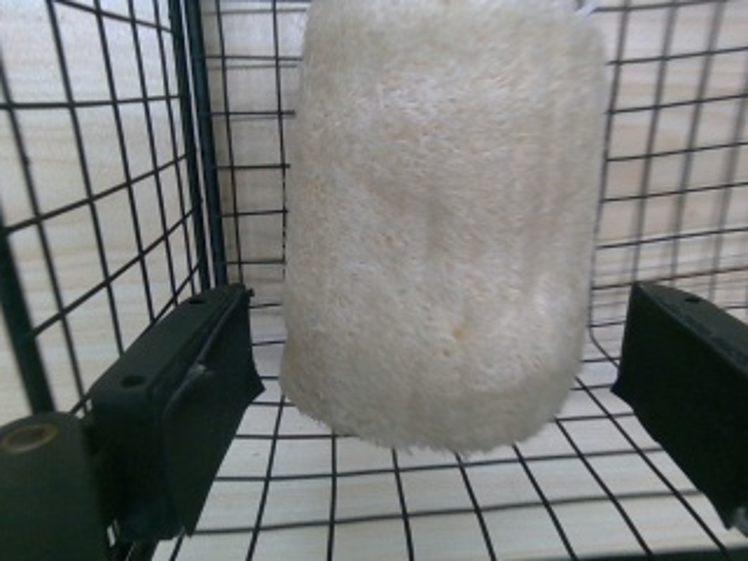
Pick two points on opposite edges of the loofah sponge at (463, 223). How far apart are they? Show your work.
Physical size: about 5.3 cm
Edges: (287, 217), (593, 229)
Size in pixels = sqrt((593 - 287)^2 + (229 - 217)^2) = 306 px
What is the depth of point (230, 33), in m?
0.123
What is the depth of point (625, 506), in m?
0.189
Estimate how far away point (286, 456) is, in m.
0.168
